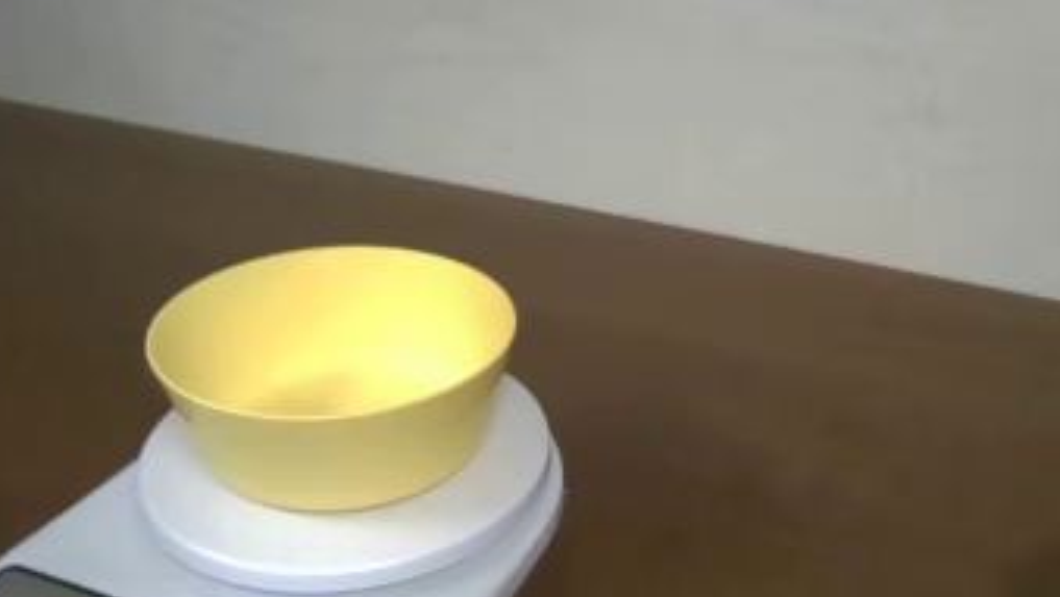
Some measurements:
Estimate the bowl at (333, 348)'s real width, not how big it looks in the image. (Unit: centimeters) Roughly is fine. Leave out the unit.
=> 11
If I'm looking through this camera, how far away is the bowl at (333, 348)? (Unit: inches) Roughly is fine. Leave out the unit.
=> 16
